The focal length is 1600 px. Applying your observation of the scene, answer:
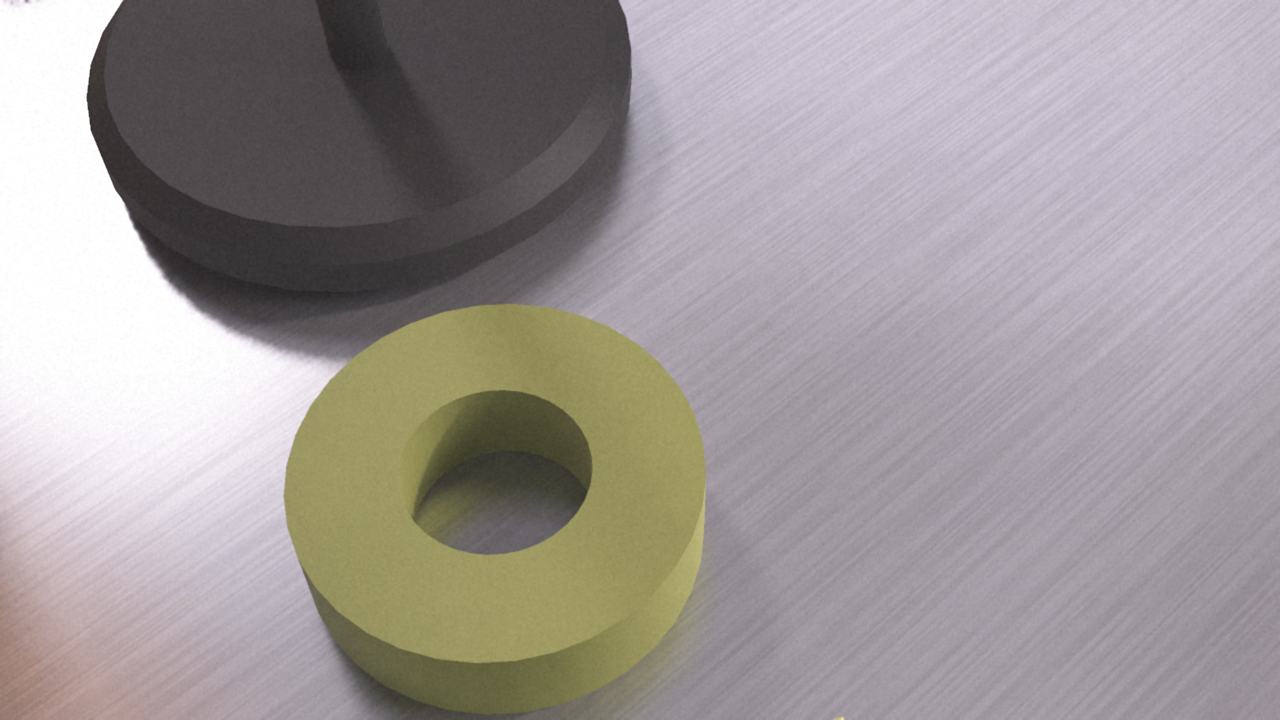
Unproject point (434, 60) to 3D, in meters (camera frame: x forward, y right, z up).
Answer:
(0.322, -0.041, 0.060)

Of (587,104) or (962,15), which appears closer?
(587,104)

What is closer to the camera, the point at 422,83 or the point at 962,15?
the point at 422,83

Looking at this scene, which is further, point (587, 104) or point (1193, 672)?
point (587, 104)

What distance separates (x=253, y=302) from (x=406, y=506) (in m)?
0.06

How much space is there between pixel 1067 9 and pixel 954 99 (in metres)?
0.04

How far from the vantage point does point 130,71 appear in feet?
1.05

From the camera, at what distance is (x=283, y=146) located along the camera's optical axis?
1.011 ft

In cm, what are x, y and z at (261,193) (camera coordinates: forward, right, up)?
(30.1, -7.1, 3.1)

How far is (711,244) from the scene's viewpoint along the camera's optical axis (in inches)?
12.43

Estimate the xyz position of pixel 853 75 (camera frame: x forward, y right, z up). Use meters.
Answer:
(0.343, 0.046, 0.061)

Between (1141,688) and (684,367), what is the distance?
98mm

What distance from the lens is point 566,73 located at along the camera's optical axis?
31.9cm

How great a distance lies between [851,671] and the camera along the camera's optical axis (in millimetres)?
261

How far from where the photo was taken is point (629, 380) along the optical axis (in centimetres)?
27.3

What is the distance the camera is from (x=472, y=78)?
318mm

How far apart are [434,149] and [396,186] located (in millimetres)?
11

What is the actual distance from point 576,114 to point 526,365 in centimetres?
6.2

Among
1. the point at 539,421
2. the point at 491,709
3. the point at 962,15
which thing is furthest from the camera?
the point at 962,15

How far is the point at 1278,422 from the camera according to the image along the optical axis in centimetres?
28.9

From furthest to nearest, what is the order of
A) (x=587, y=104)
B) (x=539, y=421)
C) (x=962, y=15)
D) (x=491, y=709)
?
1. (x=962, y=15)
2. (x=587, y=104)
3. (x=539, y=421)
4. (x=491, y=709)

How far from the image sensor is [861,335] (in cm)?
30.2

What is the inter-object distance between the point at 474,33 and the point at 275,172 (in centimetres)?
5.2
